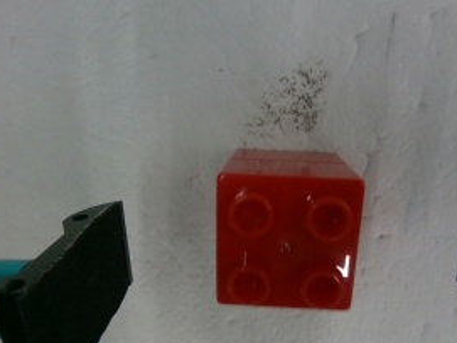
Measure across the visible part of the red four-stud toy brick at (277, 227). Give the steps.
Physical size ≈ 3.0 cm
Endpoints: (216, 225), (359, 232)
Size in the image = √((359 - 216)² + (232 - 225)²) = 143 px
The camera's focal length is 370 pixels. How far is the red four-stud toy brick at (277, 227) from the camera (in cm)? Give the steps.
Distance from the camera = focal length × physical size / size in the image = 370 × 3.0 / 143 = 7.8 cm
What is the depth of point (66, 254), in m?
0.07
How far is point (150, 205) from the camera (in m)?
0.12
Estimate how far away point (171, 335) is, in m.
0.14
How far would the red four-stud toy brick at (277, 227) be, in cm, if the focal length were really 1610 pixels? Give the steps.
Distance from the camera = focal length × physical size / size in the image = 1610 × 3.0 / 143 = 33.8 cm
